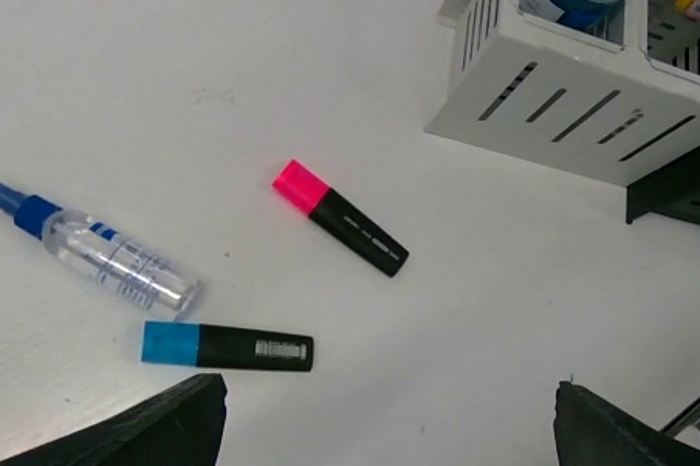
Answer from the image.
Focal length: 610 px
Counting only the direction the gripper points, the pink-capped highlighter located at x=322, y=203 is ahead of the jaw tips by 9.7 inches.
To be in line with the blue-capped highlighter located at x=199, y=346, the fingertips should slide 4.9 inches left.
Along where the gripper points, the separation between its tips and the blue-capped highlighter located at x=199, y=346 is 5.7 inches.
